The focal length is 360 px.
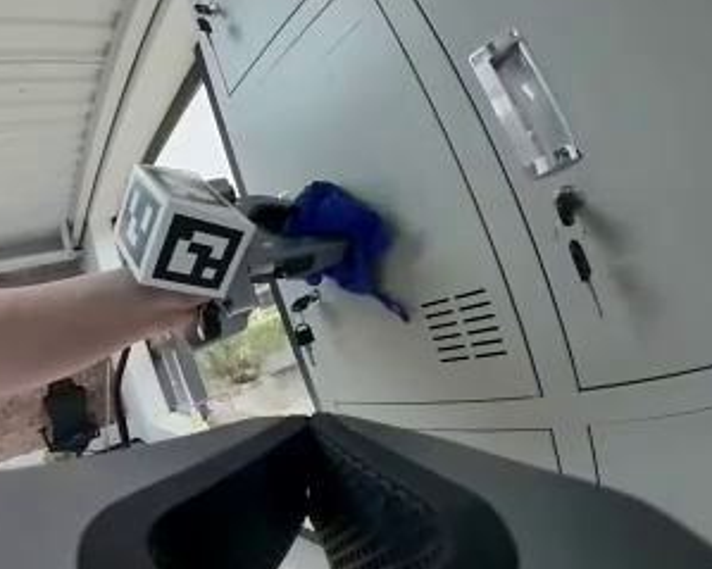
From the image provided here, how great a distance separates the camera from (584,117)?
8.25 inches

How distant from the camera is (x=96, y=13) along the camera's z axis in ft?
4.30

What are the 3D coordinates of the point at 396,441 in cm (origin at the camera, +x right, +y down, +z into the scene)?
(1.1, 4.2, 9.4)

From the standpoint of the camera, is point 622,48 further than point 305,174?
No

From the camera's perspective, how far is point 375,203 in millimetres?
338

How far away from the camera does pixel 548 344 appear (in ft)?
0.88

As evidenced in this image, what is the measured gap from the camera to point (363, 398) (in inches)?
16.55

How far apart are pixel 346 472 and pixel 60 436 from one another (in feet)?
16.18

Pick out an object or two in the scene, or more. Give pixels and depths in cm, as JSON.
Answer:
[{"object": "cloth", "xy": [353, 215], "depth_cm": 31.7}]

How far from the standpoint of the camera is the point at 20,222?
3.04 meters

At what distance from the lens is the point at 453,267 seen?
30.5cm

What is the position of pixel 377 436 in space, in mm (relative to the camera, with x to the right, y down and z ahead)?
(6, 42, 97)

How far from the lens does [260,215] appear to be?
1.048 ft

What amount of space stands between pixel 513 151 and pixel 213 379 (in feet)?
9.60

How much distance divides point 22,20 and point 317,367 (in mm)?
2257

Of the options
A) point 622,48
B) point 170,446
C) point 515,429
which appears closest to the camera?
point 170,446

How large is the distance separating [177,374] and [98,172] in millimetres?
2073

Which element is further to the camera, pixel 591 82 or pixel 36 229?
pixel 36 229
